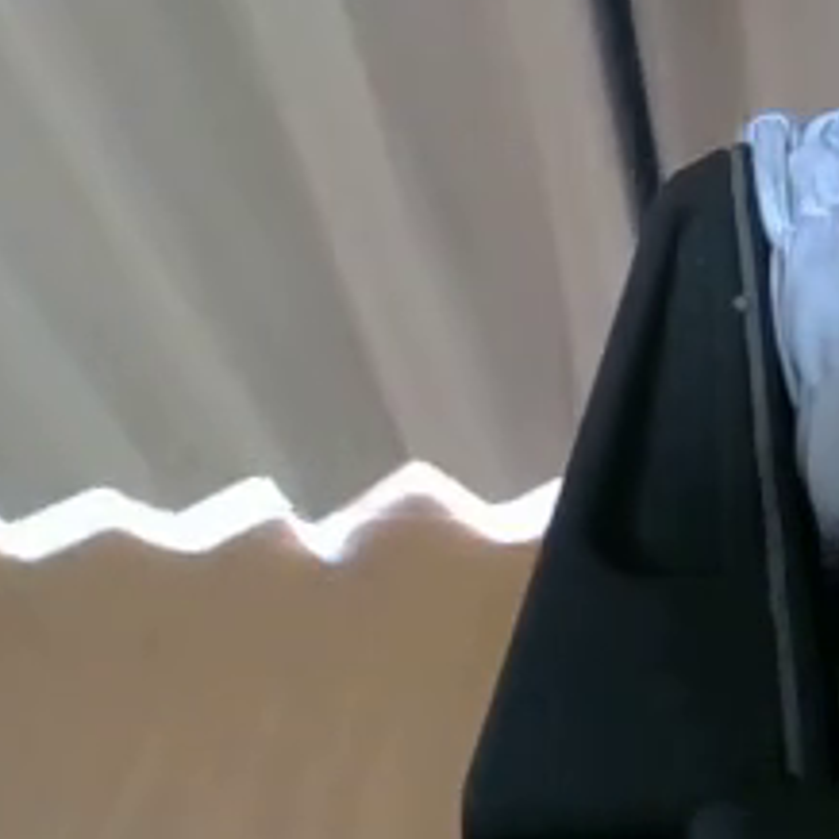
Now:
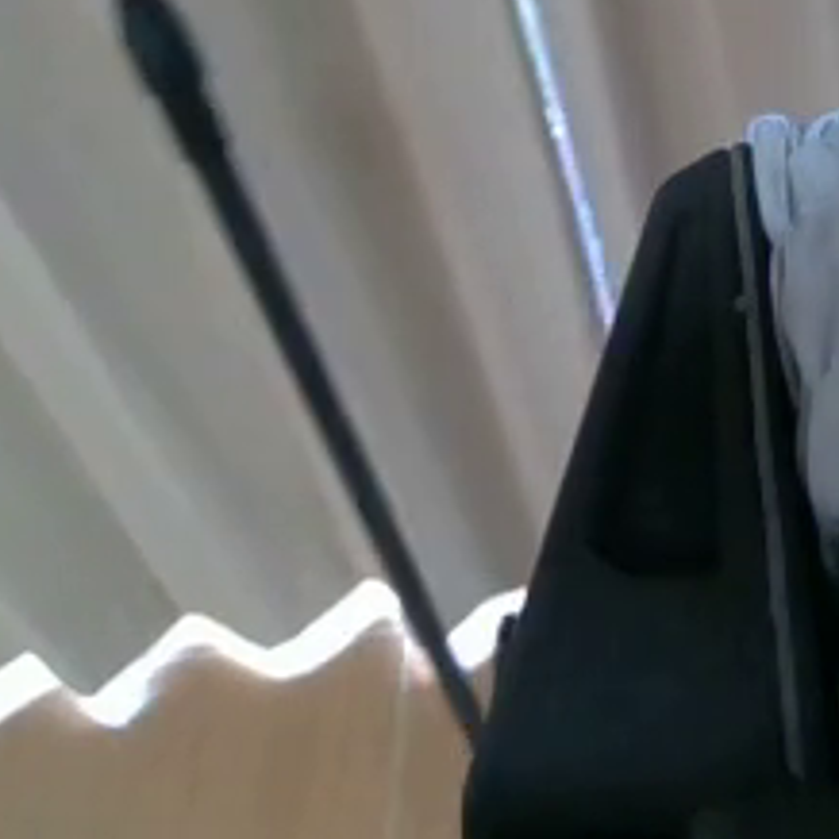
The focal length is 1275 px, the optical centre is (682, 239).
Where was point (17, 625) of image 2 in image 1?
[258, 438]
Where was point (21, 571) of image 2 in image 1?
[263, 387]
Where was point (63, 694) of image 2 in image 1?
[284, 524]
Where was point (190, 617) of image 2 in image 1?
[415, 464]
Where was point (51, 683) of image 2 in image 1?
[276, 509]
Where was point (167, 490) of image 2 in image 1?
[422, 312]
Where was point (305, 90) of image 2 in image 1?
out of view
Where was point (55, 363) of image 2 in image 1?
[337, 149]
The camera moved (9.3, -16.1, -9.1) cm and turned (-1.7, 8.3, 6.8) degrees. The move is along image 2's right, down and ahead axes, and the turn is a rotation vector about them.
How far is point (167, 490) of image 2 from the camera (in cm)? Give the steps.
Match in image 1: (422, 312)
Lens distortion: small
With the camera's turn undone = (422, 312) rotated by (1.7, -8.3, -6.8) degrees = (232, 319)
Disparity in y = 319 - 490 = -171 px
Pixels from centre = 319 - 239 = 80 px
Depth = (focal length · move down - pixels from centre · move ahead) / disparity = (1275 · (-16.1) - 80 · (-9.1)) / (-171) = (-20527.5 - (-728)) / (-171) = -19799.5 / (-171) = 115.8 cm
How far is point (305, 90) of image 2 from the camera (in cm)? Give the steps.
Match in image 1: out of view, so can't triangulate
Depth ≈ 87.1 cm
